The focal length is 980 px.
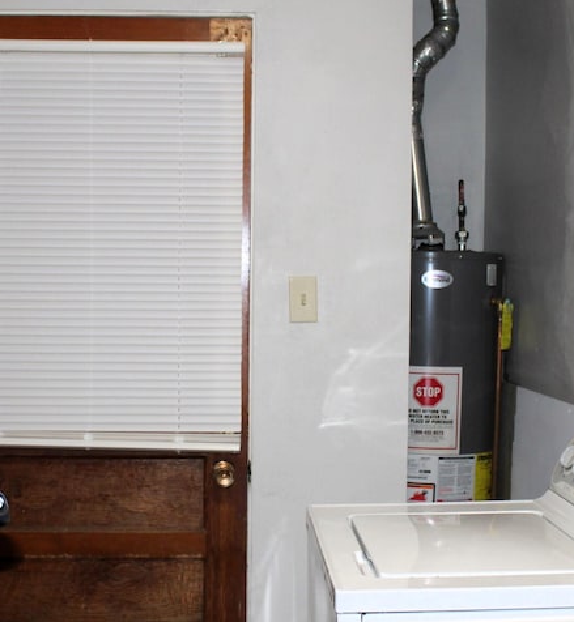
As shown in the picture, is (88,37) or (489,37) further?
(489,37)

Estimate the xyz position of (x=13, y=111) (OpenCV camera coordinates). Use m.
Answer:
(-0.77, -0.56, 2.82)

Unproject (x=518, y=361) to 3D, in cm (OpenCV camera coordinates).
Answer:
(84, 18, 353)

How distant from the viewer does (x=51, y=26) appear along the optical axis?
2807 mm

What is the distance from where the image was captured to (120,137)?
2.81m

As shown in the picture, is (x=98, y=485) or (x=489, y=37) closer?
(x=98, y=485)

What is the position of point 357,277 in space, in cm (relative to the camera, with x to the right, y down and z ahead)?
(20, -9, 280)

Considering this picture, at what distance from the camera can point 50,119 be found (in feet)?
9.24

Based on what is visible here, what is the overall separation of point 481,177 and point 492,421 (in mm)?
1045

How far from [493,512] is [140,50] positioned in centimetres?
158

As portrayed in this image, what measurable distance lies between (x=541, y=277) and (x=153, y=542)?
60.6 inches

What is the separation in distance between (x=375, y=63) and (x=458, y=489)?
142 cm

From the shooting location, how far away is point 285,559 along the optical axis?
9.17 feet

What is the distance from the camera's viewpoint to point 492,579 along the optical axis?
5.89ft

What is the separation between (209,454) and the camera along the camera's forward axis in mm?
2816

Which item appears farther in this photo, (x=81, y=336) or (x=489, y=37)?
(x=489, y=37)

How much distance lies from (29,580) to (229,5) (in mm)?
1734

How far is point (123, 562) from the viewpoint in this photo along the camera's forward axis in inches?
111

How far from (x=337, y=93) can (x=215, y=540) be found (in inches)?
52.0

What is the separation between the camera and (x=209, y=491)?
282 centimetres

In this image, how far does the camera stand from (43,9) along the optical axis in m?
2.80
